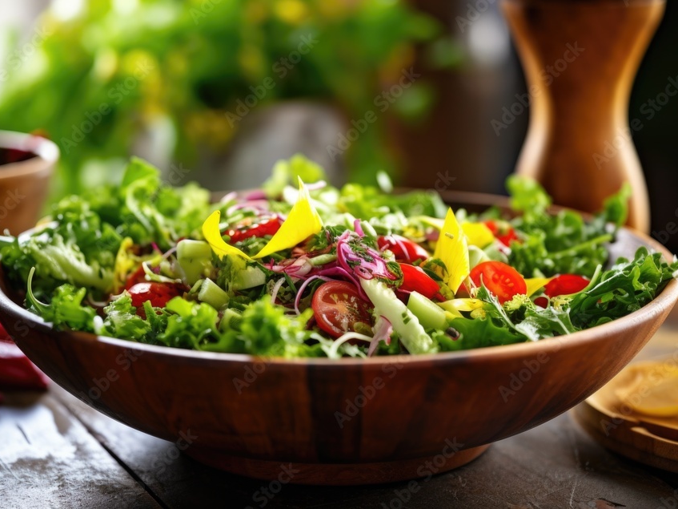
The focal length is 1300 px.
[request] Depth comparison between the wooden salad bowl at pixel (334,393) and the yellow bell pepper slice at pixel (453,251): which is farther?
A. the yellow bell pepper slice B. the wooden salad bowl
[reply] A.
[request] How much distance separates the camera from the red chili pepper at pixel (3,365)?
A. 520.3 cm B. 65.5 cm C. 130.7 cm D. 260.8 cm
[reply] B.
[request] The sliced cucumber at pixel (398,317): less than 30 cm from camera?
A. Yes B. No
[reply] B.
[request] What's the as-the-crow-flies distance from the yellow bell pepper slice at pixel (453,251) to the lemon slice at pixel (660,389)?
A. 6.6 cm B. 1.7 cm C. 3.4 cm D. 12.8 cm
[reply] D.
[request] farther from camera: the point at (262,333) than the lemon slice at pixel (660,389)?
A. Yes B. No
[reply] B.
